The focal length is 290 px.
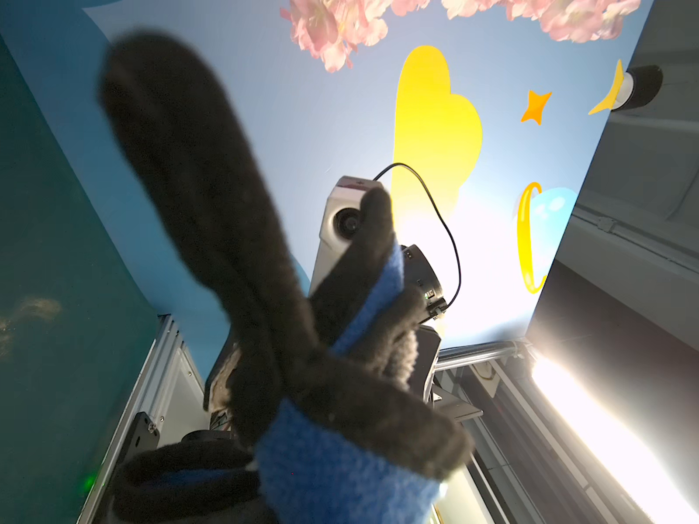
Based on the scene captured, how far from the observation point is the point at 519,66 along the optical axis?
515mm

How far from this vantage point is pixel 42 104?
34.8cm

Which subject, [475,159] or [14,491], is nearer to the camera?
[14,491]

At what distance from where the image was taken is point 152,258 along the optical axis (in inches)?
19.25

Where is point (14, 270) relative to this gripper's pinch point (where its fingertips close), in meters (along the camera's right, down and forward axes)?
(-0.336, -0.048, 0.183)

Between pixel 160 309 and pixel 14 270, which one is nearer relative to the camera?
pixel 14 270

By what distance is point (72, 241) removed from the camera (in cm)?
36.1

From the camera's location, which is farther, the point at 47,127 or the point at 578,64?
the point at 578,64

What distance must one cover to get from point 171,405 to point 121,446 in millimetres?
152

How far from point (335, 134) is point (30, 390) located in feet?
1.60

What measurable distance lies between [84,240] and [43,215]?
6.4 centimetres

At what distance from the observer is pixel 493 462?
3.43 inches

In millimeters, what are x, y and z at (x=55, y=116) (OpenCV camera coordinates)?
(-373, -172, 357)

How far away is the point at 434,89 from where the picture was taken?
0.50 metres

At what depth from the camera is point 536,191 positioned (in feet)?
2.14

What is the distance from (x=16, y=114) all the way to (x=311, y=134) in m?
0.36

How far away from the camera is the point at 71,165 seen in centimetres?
38.3

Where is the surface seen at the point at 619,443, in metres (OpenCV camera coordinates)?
(0.509, 0.323, 0.572)

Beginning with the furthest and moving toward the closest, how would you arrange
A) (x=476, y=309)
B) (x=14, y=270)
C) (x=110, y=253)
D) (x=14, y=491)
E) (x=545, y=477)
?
(x=545, y=477) > (x=476, y=309) > (x=110, y=253) > (x=14, y=270) > (x=14, y=491)

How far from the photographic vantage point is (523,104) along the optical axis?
54.9cm

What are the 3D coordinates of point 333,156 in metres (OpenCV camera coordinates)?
(-0.030, -0.166, 0.509)

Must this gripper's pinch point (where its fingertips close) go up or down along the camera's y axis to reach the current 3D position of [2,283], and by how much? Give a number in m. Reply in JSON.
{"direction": "up", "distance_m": 0.037}

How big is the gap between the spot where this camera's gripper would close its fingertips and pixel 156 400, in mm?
530

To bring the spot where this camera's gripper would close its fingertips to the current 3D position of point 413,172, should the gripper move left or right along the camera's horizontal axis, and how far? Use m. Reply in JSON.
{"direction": "right", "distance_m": 0.121}

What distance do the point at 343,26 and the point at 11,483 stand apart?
463 millimetres

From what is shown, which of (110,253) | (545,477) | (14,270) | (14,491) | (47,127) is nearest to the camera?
(14,491)

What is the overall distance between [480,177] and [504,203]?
3.59 inches
